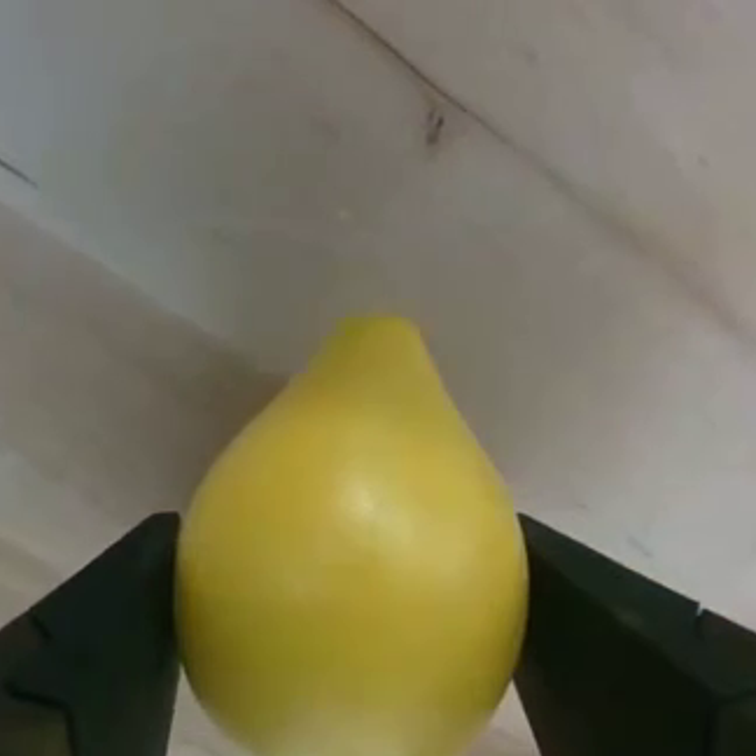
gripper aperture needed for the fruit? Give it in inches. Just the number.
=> 2
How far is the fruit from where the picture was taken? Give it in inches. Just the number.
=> 3
